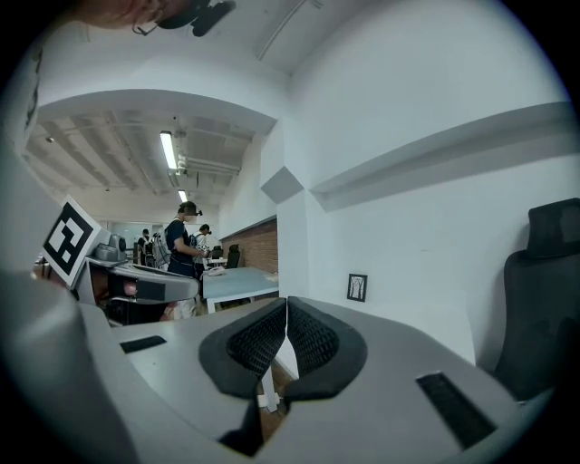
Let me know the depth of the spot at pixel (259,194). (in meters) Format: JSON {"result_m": 1.793}
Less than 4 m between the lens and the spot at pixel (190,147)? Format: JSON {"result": true}
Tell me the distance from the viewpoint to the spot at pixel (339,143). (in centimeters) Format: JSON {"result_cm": 69.8}
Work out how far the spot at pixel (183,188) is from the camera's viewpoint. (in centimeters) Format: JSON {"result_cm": 331.9}
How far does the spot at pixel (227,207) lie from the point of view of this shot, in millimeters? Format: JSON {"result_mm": 3665}
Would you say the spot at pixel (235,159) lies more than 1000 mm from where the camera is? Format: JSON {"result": true}
